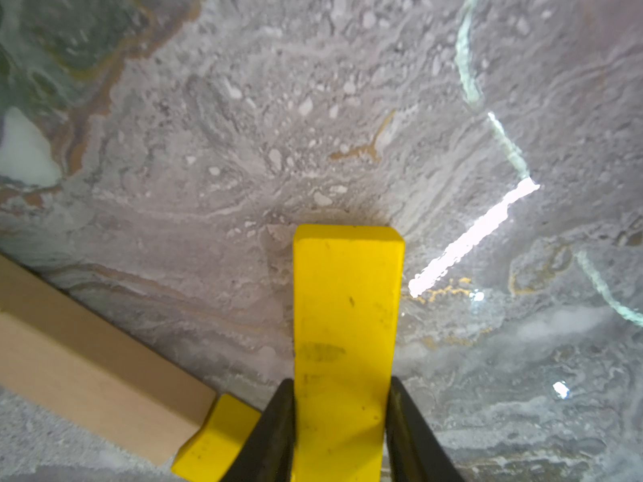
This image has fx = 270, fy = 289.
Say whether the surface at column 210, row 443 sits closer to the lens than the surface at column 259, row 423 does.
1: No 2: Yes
1
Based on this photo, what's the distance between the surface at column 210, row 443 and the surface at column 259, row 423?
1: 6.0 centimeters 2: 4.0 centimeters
2
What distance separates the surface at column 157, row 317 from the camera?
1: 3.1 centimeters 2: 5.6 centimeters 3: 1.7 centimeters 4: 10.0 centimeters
4
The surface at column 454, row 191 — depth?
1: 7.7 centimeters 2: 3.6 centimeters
1
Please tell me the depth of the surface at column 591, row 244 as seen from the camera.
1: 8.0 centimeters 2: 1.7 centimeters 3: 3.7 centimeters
1
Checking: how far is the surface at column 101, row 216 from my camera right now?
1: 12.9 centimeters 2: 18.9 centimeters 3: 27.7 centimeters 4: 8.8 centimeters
4
